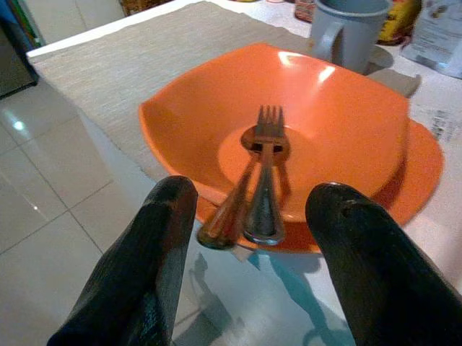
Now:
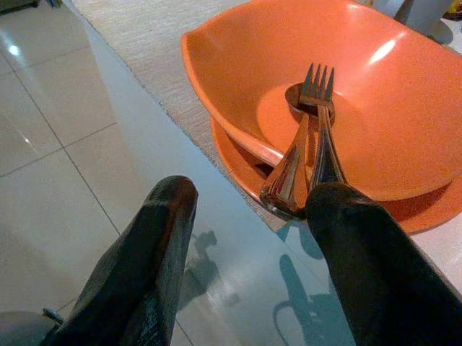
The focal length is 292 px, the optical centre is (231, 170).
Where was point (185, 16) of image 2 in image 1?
[154, 81]
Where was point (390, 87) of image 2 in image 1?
[331, 116]
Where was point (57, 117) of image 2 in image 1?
[61, 182]
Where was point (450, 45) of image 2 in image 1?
[391, 68]
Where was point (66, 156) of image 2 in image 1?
[72, 218]
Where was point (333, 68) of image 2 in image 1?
[281, 107]
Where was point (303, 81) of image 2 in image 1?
[256, 123]
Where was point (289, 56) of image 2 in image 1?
[240, 104]
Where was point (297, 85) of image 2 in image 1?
[251, 128]
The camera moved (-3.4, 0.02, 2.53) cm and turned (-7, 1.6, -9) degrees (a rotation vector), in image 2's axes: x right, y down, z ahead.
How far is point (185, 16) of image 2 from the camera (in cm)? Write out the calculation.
Match in image 1: (154, 81)
Lens distortion: small
Corrected for the turn = (154, 81) rotated by (7, -1.6, 9) degrees = (160, 27)
Disparity in x = 160 - 185 = -25 px
Pixels from centre = 160 - 231 = -71 px
Depth = (focal length * move right - pixels from centre * move ahead) / disparity = (292 * (-3.4) - (-71) * 2.53) / (-25) = (-992.8 - (-179.63)) / (-25) = -813.17 / (-25) = 32.5 cm
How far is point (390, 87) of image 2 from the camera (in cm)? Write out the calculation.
Match in image 1: (331, 116)
Lens distortion: small
Corrected for the turn = (331, 116) rotated by (7, -1.6, 9) degrees = (335, 95)
Disparity in x = 335 - 390 = -55 px
Pixels from centre = 335 - 231 = 104 px
Depth = (focal length * move right - pixels from centre * move ahead) / disparity = (292 * (-3.4) - 104 * 2.53) / (-55) = (-992.8 - 263.12) / (-55) = -1255.92 / (-55) = 22.8 cm
